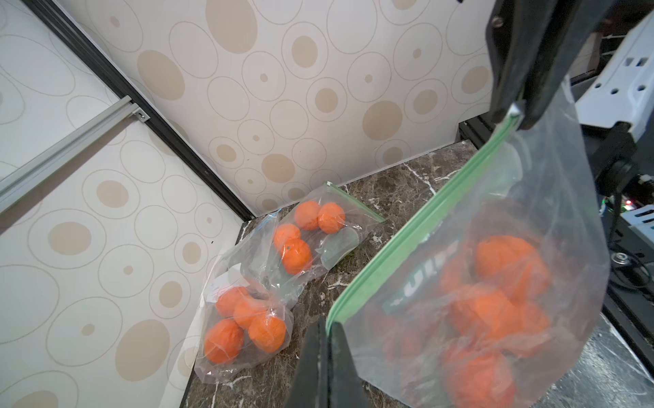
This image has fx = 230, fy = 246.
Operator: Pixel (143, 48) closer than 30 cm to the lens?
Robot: No
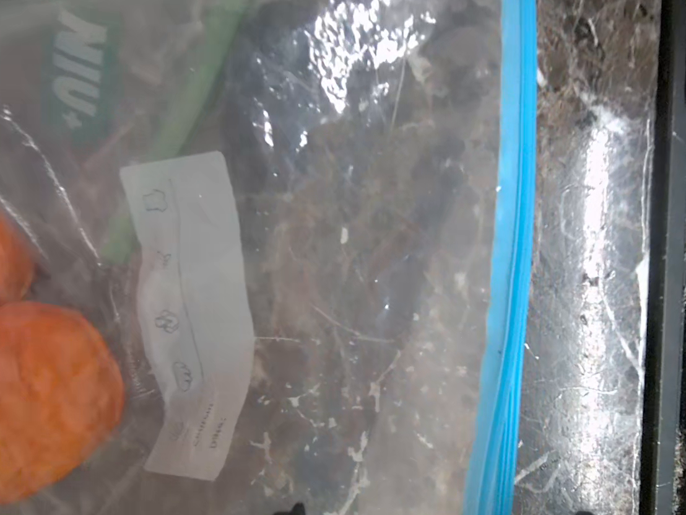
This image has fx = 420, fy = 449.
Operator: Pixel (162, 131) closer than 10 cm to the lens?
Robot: No
